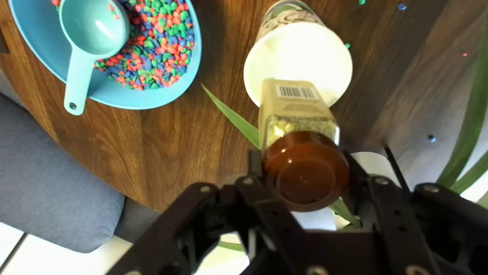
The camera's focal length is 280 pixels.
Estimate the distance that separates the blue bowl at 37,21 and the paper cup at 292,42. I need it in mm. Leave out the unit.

257

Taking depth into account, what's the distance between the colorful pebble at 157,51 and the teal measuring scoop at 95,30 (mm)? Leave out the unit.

63

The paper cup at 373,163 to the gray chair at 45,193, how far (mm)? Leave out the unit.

1362

